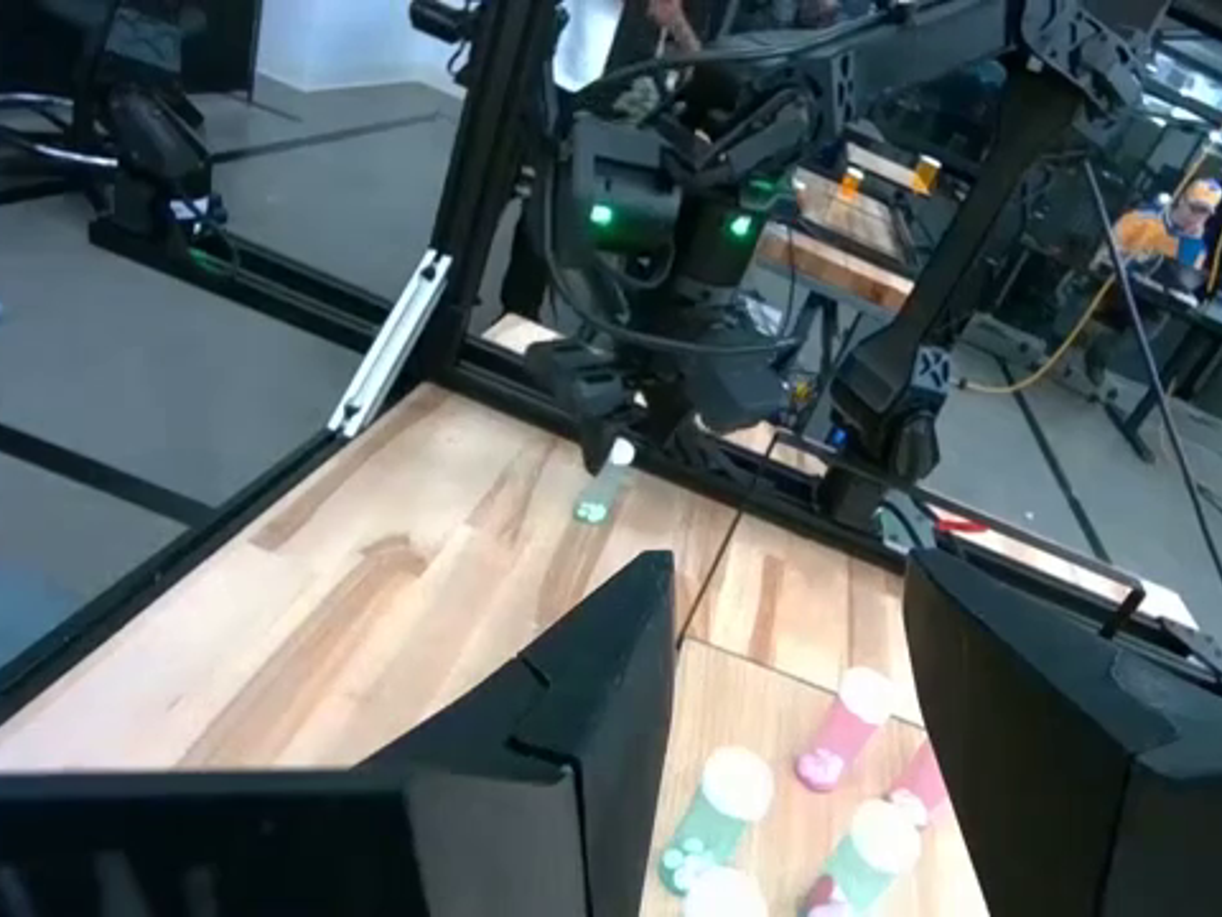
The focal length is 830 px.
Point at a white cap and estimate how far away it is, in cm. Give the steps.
Location: (739, 780)
Opposite edges: (706, 767), (770, 799)
Span in the image = √((770 - 706)² + (799 - 767)²) = 72 px
Actual span ≈ 2.6 cm
Depth = focal length × actual span / span in the image = 830 × 2.6 / 72 = 30.0 cm
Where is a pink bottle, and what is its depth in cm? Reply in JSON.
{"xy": [864, 704], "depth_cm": 37.5}
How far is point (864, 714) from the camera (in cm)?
37.4
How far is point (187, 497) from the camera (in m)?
1.53
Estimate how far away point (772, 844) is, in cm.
36.1
